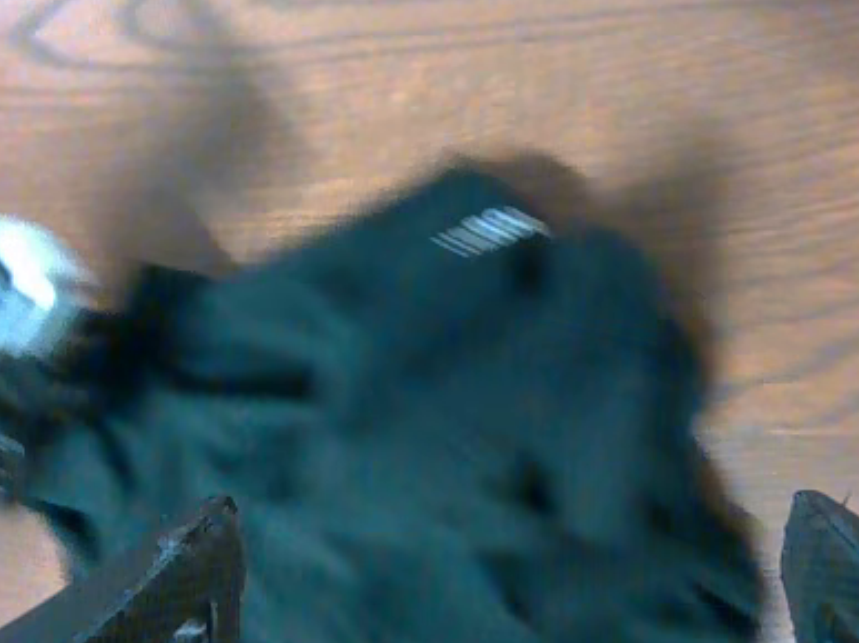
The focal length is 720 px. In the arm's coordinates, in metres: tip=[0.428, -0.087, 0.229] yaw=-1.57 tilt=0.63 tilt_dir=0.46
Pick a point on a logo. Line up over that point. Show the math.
Logo: at (493, 229)
Where the gripper would land: (674, 437)
Error right in the image ≈ -0.077 m
Error up in the image ≈ 0.093 m
Image right, in the arm's axes = (cos(yaw), sin(yaw)) = (cos(-1.57), sin(-1.57)) = (0.001, -1.000)
Image up, in the arm's axes = (-sin(yaw), cos(yaw)) = (1.000, 0.001)
Move = error right * image right + error up * image up = -0.077 * (0.001, -1.000) + 0.093 * (1.000, 0.001) = (0.093, 0.077) m
New position = tip + move = (0.428, -0.087) + (0.093, 0.077) = (0.521, -0.010) m
Distance to move = sqrt(0.093^2 + 0.077^2) = 0.121 m
Lined up already (within 0.02 m)? 0.121 >= 0.02, so no
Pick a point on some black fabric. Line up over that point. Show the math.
Black fabric: at (429, 395)
Where the gripper would land: (674, 437)
Error right in the image ≈ -0.107 m
Error up in the image ≈ 0.018 m
Image right, in the arm's axes = (cos(yaw), sin(yaw)) = (cos(-1.57), sin(-1.57)) = (0.001, -1.000)
Image up, in the arm's axes = (-sin(yaw), cos(yaw)) = (1.000, 0.001)
Move = error right * image right + error up * image up = -0.107 * (0.001, -1.000) + 0.018 * (1.000, 0.001) = (0.018, 0.107) m
New position = tip + move = (0.428, -0.087) + (0.018, 0.107) = (0.446, 0.020) m
Distance to move = sqrt(0.018^2 + 0.107^2) = 0.109 m
Lined up already (within 0.02 m)? 0.109 >= 0.02, so no
